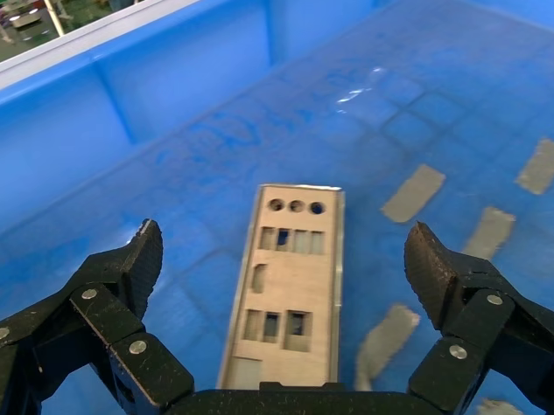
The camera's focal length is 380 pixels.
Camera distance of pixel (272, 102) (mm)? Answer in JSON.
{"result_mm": 337}
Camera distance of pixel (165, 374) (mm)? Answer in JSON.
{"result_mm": 80}
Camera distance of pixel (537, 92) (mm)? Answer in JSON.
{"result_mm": 320}
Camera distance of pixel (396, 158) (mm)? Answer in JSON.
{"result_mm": 289}
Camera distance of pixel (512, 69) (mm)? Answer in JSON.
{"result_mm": 340}
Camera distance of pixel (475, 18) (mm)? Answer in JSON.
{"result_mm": 390}
